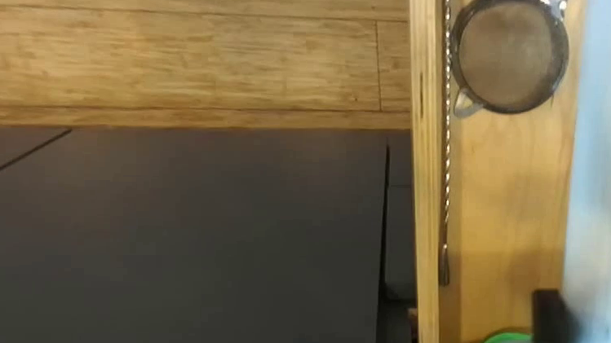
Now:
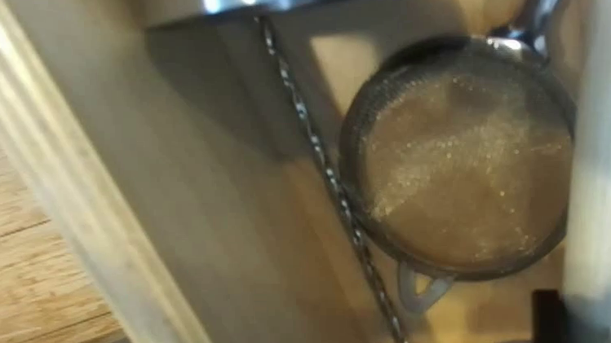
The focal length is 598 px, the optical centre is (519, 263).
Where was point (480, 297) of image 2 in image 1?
[492, 123]
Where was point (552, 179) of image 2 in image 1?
[546, 74]
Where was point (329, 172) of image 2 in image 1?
[447, 32]
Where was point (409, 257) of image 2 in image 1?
[467, 88]
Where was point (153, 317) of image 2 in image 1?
[422, 49]
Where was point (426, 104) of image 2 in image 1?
[503, 17]
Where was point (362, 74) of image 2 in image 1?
out of view
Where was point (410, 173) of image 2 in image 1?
[484, 47]
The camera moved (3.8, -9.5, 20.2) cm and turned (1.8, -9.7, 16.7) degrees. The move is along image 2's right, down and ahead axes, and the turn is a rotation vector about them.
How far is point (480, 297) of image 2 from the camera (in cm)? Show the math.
In image 1: (492, 123)
Lens distortion: small
Corrected for the turn = (492, 123) rotated by (-1.8, 9.7, -16.7) degrees = (556, 141)
Shift in y = 141 - 297 = -156 px
Pixels from centre = 141 - 263 = -122 px
Depth = (focal length * move down - pixels from centre * move ahead) / shift = (598 * (-9.5) - (-122) * 20.2) / (-156) = (-5681 - (-2464.4)) / (-156) = -3216.6 / (-156) = 20.6 cm
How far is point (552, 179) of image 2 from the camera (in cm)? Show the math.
In image 1: (546, 74)
Lens distortion: small
Corrected for the turn = (546, 74) rotated by (-1.8, 9.7, -16.7) degrees = (593, 77)
Shift in y = 77 - 179 = -102 px
Pixels from centre = 77 - 263 = -186 px
Depth = (focal length * move down - pixels from centre * move ahead) / shift = (598 * (-9.5) - (-186) * 20.2) / (-102) = (-5681 - (-3757.2)) / (-102) = -1923.8 / (-102) = 18.9 cm
